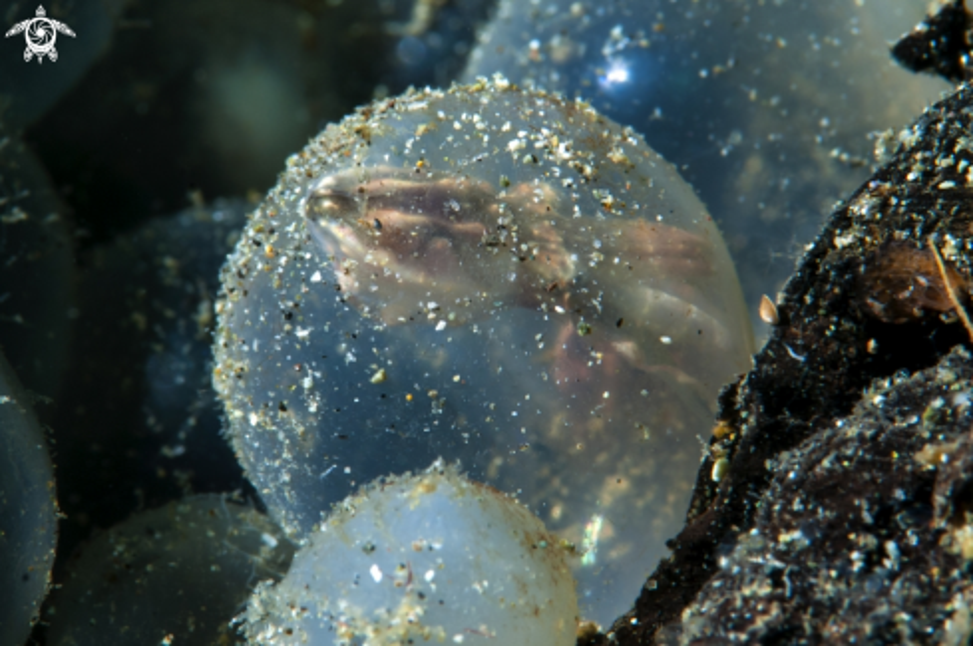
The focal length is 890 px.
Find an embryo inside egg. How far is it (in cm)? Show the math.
Pixel: (486, 323)
Endpoints: (231, 259), (729, 378)
Apparent size = √((729 - 231)² + (378 - 259)²) = 512 px
Real size ≈ 1.3 cm
Depth = focal length · real size / apparent size = 890 · 1.3 / 512 = 2.3 cm
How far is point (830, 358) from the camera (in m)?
0.021
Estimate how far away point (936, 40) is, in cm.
2.6
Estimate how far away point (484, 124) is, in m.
0.023
